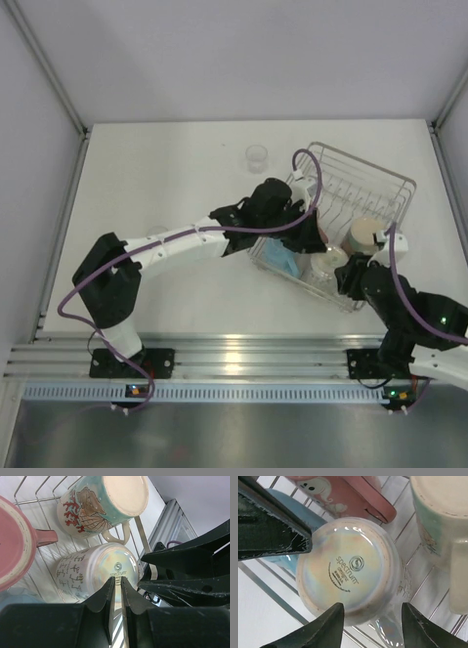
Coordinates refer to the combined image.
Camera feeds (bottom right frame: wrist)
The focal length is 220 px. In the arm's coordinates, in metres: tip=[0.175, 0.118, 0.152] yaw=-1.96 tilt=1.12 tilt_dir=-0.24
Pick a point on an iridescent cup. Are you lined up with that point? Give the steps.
Iridescent cup: at (347, 573)
Going straight down, the gripper lands at: (374, 607)
Error right in the image ≈ -0.021 m
Error up in the image ≈ 0.025 m
Image right, in the arm's axes = (cos(yaw), sin(yaw)) = (cos(-1.96), sin(-1.96)) = (-0.379, -0.925)
Image up, in the arm's axes = (-sin(yaw), cos(yaw)) = (0.925, -0.379)
Move = error right × image right + error up × image up = -0.021 × (-0.379, -0.925) + 0.025 × (0.925, -0.379) = (0.031, 0.010) m
Target = tip + move = (0.175, 0.118) + (0.031, 0.010) = (0.206, 0.128) m
Distance to move = √(0.031² + 0.010²) = 0.033 m
Lined up (within 0.02 m)? 0.033 ≥ 0.02, so no
